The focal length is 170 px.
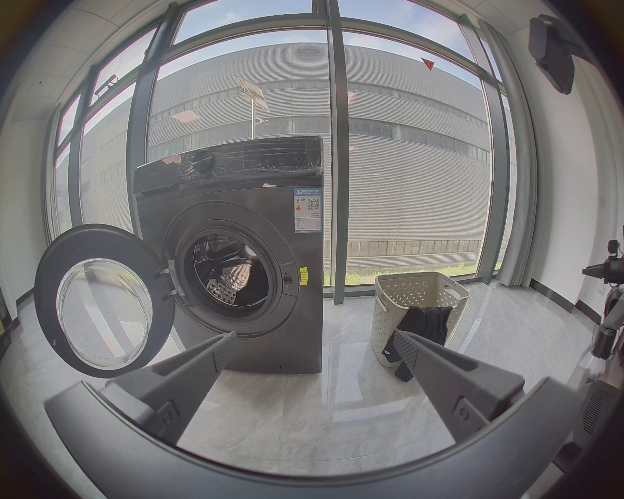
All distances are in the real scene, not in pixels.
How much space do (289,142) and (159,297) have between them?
23.04 inches

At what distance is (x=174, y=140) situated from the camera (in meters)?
0.86

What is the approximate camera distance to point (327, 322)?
94.8 centimetres

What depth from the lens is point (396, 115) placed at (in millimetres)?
836

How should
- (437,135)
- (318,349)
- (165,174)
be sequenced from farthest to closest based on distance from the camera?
(437,135) → (318,349) → (165,174)

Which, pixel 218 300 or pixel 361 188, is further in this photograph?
pixel 361 188

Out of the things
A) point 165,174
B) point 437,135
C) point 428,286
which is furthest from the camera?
point 437,135

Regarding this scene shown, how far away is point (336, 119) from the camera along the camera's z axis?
0.78 metres

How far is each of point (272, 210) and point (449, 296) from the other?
842 millimetres

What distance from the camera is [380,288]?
627 millimetres

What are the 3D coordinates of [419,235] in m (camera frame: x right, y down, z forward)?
(0.800, -0.104, 1.129)

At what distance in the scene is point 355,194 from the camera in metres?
1.02

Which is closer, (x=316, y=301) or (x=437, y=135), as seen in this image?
(x=316, y=301)

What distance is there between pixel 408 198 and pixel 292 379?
1.24 metres

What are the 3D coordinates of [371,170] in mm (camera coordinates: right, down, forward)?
(380, -496, 973)

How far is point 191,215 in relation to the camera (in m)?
0.40

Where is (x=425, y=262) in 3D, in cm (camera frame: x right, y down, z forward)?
(91.6, 10.2, 120.2)

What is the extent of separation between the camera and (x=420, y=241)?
114.6 centimetres

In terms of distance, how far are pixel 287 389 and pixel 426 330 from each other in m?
0.57

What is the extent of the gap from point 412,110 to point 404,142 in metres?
0.25

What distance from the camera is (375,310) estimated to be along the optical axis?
708 mm

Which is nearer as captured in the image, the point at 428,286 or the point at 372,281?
the point at 428,286

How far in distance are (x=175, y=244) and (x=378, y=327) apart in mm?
827
